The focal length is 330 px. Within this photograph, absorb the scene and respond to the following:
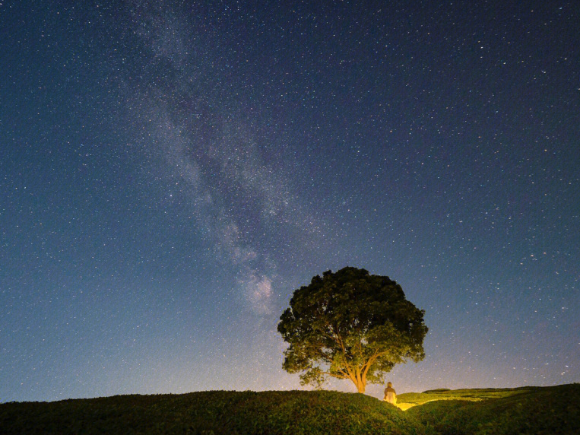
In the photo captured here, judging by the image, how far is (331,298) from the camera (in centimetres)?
2811

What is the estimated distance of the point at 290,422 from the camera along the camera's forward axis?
43.4ft

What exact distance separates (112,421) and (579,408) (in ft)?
48.4

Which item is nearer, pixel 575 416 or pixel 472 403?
pixel 575 416

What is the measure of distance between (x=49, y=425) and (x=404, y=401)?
33353 mm

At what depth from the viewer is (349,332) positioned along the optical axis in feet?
88.6

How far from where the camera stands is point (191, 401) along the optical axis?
1437cm

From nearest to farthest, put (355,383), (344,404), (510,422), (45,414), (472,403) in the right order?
(45,414) < (510,422) < (344,404) < (472,403) < (355,383)

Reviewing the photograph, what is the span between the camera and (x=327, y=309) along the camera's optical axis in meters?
28.3

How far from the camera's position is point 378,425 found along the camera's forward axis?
14.2 m

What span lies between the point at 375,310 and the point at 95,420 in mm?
21424

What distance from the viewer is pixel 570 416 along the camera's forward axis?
1086 cm

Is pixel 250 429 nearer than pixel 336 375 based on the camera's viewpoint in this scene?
Yes

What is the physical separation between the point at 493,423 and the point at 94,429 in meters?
14.2

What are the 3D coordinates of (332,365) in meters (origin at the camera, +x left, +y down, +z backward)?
(-3.47, 12.78, -27.74)

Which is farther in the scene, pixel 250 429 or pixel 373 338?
pixel 373 338

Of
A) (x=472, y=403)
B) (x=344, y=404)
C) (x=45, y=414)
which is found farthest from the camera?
(x=472, y=403)

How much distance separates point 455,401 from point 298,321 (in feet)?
42.9

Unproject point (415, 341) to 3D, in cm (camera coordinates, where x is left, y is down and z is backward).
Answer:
(-1014, 1059, -2776)

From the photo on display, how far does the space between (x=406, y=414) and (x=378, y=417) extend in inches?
189

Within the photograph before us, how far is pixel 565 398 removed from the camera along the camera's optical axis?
40.1ft

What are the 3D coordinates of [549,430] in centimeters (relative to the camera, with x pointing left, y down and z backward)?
(-804, 680, -1078)

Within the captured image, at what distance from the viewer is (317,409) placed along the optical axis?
47.8 ft
